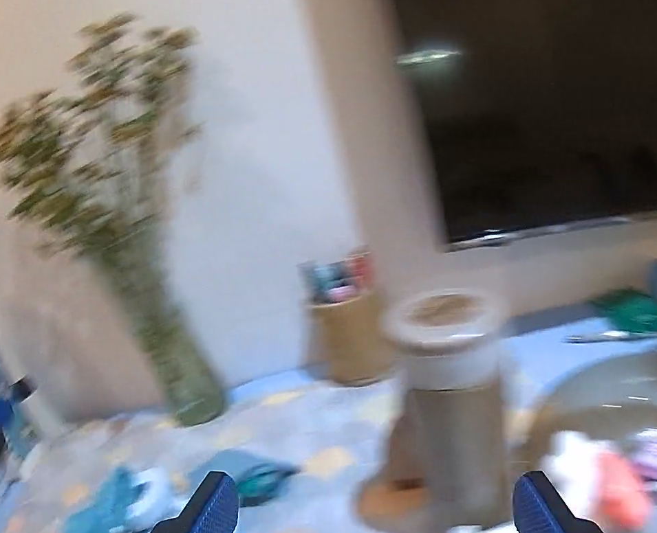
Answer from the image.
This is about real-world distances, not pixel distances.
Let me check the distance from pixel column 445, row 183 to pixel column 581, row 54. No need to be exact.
0.25 meters
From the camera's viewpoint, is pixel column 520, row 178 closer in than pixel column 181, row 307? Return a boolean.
true
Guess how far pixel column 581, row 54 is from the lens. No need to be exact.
0.41 meters
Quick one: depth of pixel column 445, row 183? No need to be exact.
0.45 meters
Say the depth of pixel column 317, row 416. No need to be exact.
0.48 meters
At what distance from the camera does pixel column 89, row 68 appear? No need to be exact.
0.41 meters
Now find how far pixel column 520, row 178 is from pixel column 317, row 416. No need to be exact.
0.37 meters
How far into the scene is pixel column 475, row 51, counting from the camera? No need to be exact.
0.42 meters
